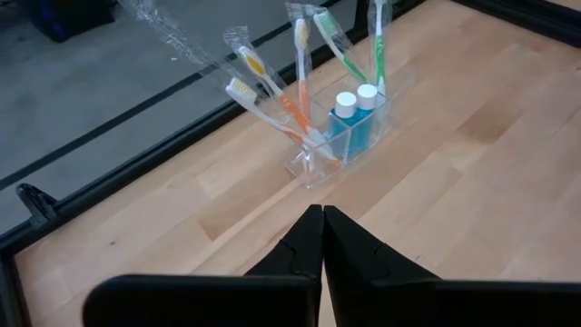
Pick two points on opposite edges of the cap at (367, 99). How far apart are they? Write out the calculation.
True size ≈ 2.8 cm
Endpoints: (367, 84), (367, 109)
Apparent size = 109 − 84 = 25 px
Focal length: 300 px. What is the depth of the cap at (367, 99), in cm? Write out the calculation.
Depth = focal length × true size / apparent size = 300 × 2.8 / 25 = 33.6 cm
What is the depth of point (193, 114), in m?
1.680
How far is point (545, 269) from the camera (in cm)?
30.4
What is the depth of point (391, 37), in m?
0.546
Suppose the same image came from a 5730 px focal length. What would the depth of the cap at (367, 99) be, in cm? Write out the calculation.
Depth = focal length × true size / apparent size = 5730 × 2.8 / 25 = 641.8 cm
